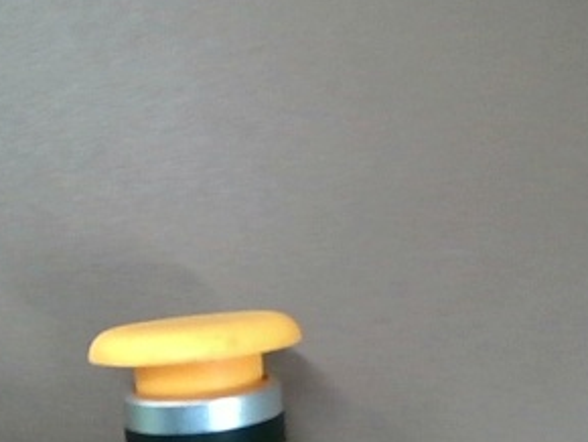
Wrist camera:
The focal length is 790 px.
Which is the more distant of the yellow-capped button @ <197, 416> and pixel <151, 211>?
pixel <151, 211>
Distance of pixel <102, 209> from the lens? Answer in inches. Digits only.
7.1
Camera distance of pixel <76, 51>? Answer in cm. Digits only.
18.5
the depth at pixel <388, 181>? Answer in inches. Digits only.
7.3
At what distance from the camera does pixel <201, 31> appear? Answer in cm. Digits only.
18.8
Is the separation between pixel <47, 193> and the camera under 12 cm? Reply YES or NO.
NO
